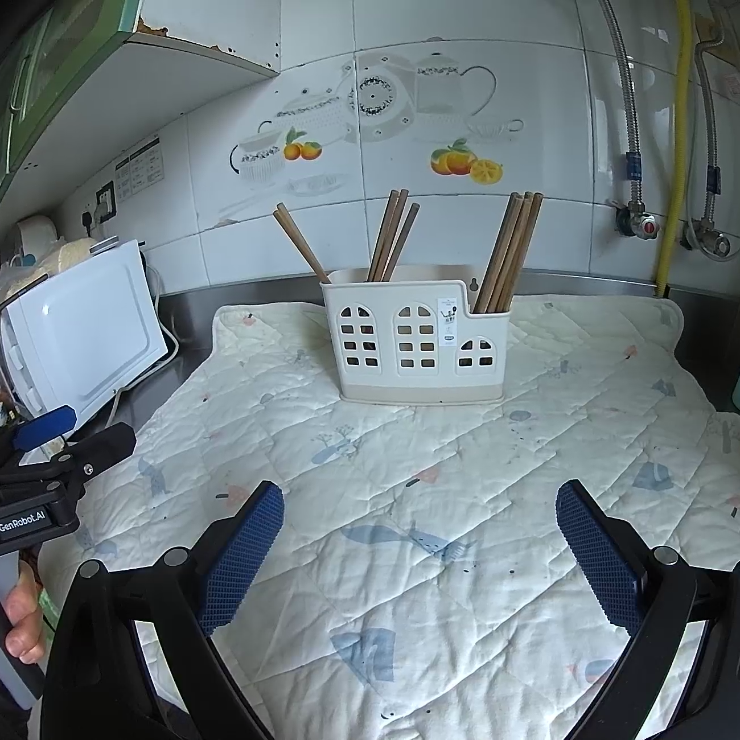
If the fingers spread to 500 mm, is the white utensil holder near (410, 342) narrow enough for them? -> Yep.
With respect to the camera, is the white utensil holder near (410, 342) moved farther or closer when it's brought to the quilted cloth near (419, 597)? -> Closer.
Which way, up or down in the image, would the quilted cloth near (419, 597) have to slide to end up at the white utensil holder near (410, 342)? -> Up.
